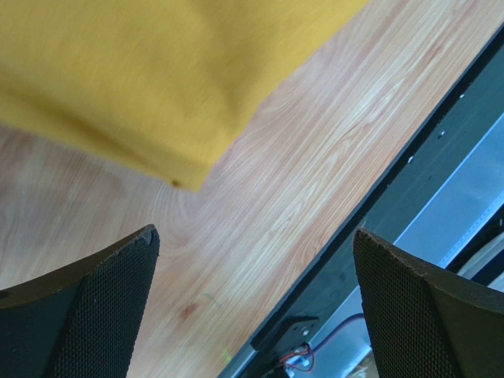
Relative to the camera, the yellow cloth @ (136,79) sits at a depth of 13 cm.
To be in line with the yellow cloth, the fingertips should slide 5 cm to the left.
